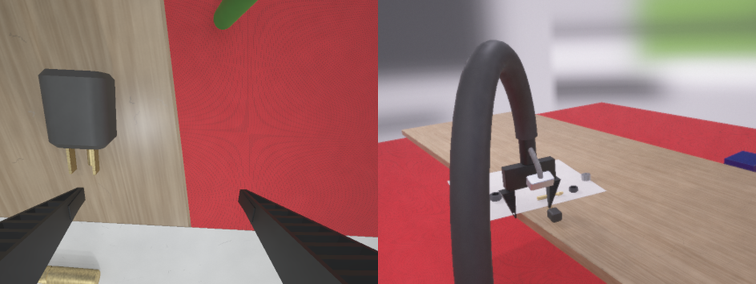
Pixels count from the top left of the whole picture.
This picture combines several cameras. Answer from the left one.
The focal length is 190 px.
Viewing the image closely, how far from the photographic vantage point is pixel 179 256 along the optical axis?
141mm

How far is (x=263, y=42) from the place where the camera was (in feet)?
3.060

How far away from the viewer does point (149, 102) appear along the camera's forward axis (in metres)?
0.109

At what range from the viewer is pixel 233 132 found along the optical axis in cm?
102.9

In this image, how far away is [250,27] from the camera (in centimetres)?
90.9

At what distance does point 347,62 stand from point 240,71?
474 mm

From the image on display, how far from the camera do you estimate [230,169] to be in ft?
3.556

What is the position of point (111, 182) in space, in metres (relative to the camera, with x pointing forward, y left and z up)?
(0.119, 0.052, -0.027)

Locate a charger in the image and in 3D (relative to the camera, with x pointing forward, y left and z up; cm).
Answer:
[79,112], at (8.0, 4.9, 1.3)

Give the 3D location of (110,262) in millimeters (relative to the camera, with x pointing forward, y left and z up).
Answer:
(136, 62, -95)

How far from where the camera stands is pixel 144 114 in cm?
11.0

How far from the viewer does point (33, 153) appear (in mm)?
108
